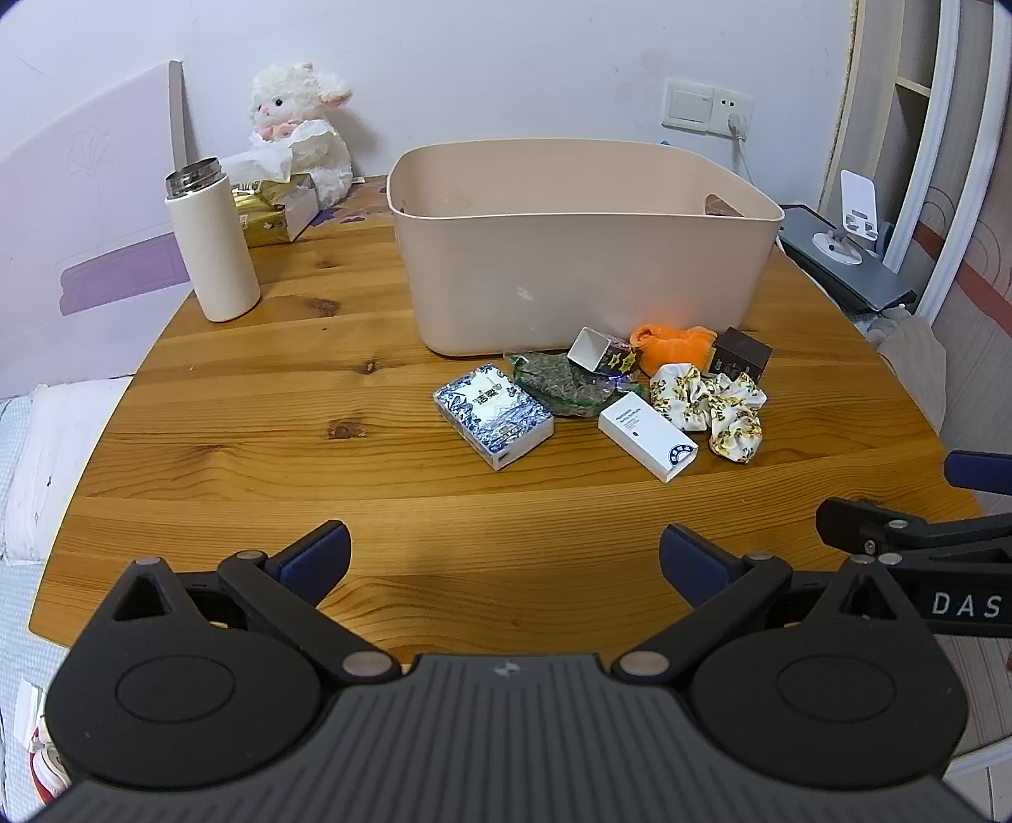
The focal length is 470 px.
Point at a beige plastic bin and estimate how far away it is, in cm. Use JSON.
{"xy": [525, 241], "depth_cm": 27.2}
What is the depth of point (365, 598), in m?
0.224
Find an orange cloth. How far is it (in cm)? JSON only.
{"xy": [662, 344], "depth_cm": 32.4}
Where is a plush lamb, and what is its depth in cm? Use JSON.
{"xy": [293, 98], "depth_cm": 48.8}
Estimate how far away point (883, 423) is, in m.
0.311
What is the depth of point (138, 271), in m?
0.607
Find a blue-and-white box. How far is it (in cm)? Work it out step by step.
Position in the image: (482, 404)
Opposite edges: (465, 439), (519, 387)
Span in pixels = √((519 - 465)² + (439 - 387)²) = 75 px
Actual span ≈ 4.8 cm
Distance from the camera = focal length × actual span / span in pixels = 470 × 4.8 / 75 = 30.1 cm
